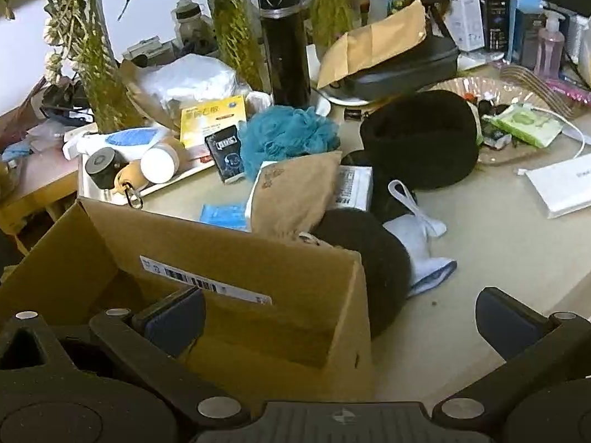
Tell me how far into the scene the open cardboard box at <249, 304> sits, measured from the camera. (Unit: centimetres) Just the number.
29.3
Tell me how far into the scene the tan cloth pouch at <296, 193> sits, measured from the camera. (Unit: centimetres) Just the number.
41.6
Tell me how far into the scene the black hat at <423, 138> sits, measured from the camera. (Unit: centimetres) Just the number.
46.4
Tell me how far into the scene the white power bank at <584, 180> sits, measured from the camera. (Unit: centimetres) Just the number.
46.9
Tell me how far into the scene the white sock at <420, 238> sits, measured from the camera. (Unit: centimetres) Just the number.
43.0
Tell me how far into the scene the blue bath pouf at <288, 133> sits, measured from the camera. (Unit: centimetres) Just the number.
50.3
